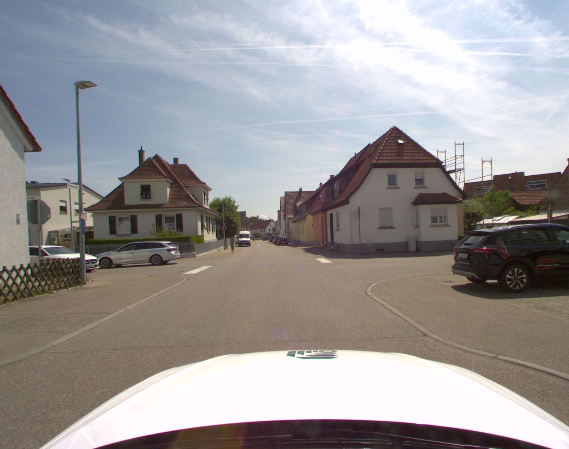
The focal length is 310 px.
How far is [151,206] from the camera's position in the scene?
95.1ft

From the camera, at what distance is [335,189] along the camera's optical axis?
2800cm

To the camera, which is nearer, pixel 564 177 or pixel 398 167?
pixel 398 167

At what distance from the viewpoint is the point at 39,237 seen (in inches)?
476

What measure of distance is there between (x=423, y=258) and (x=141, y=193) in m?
24.6

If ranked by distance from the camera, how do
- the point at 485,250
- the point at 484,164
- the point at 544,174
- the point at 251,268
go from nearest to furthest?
the point at 485,250 → the point at 251,268 → the point at 484,164 → the point at 544,174

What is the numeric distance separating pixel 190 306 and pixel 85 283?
5132 mm

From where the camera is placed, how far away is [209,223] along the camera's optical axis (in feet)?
118

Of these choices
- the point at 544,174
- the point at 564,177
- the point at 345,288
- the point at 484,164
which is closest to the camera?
the point at 345,288

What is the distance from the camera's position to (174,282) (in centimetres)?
1066

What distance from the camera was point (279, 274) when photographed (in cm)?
1203

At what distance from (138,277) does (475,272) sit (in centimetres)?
1133

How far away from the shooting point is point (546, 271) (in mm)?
6941

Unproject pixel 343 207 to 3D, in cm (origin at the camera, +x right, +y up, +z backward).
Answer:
(447, 121, -2264)

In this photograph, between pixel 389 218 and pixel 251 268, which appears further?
pixel 389 218

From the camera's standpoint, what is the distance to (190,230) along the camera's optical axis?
29379 millimetres

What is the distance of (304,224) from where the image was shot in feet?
143

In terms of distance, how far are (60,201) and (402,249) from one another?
3262 cm

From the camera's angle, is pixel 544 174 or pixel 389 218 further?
pixel 544 174

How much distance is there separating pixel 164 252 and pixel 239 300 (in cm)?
1261

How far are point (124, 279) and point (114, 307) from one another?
5.11 meters

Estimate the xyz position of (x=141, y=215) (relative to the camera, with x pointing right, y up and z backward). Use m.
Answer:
(-12.90, 0.74, -29.08)

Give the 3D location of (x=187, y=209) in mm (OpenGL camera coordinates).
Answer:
(-8911, 1309, -29397)
